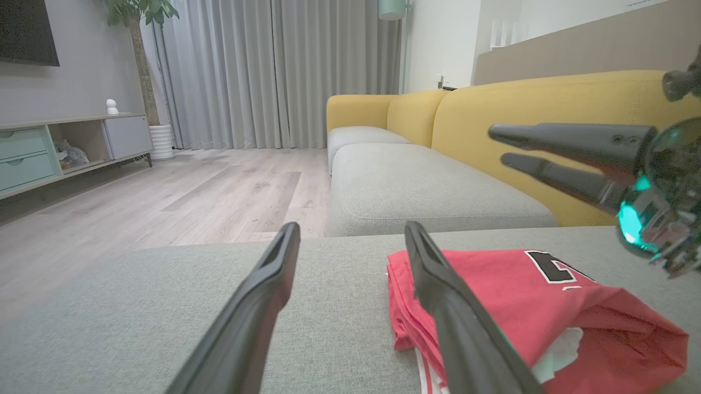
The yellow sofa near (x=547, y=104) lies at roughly 29.9 inches from the camera.
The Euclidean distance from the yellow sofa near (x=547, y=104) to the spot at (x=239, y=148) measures 137.2 inches.
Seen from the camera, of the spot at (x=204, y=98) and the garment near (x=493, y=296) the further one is the spot at (x=204, y=98).
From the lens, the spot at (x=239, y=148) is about 139.2 inches away.
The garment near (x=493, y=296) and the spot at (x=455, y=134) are 48.9 inches apart.
